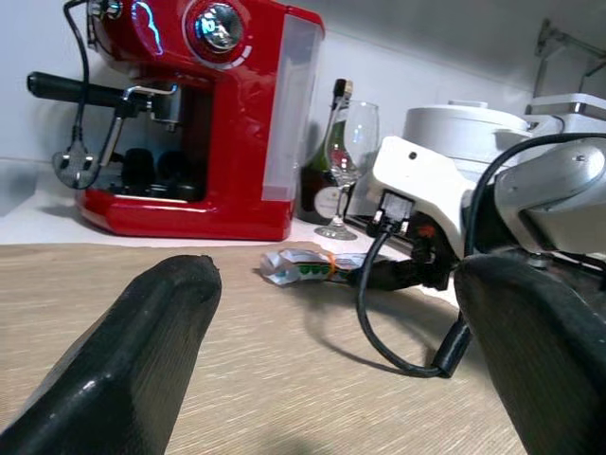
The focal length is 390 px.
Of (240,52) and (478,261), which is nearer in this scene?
(478,261)

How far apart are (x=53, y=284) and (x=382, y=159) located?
244mm

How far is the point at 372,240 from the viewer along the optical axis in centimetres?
59.8

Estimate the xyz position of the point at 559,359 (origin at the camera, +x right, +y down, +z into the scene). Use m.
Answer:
(0.041, 0.021, 0.063)

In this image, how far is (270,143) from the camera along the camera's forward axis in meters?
0.46

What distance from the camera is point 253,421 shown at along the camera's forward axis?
0.17 meters

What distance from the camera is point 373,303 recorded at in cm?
32.9

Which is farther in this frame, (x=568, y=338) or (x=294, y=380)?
(x=294, y=380)

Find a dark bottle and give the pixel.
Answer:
[329,156]

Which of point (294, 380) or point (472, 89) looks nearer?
point (294, 380)

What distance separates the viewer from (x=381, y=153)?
0.831 ft

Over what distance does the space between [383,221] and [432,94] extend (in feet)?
2.22

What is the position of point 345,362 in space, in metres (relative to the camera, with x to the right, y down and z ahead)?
(0.021, 0.080, 0.231)

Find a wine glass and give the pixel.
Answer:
(348, 166)

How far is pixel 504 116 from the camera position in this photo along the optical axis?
0.57m

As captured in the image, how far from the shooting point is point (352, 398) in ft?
0.65

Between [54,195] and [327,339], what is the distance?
48.2cm

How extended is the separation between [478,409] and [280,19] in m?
0.41

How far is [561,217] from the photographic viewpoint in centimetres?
21.2
